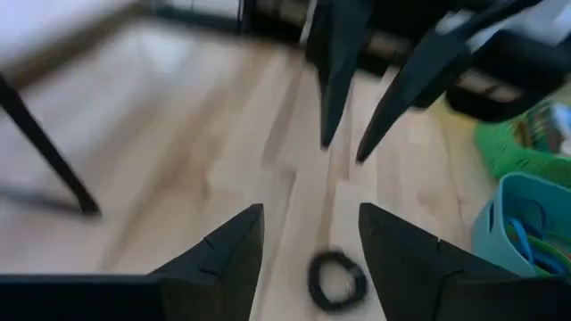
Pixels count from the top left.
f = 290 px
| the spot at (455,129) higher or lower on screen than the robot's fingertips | Higher. |
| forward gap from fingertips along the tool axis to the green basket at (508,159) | 19.5 cm. |
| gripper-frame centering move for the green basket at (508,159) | Right: 22.7 cm; down: 4.6 cm. |
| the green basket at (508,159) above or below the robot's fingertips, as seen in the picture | Above. |
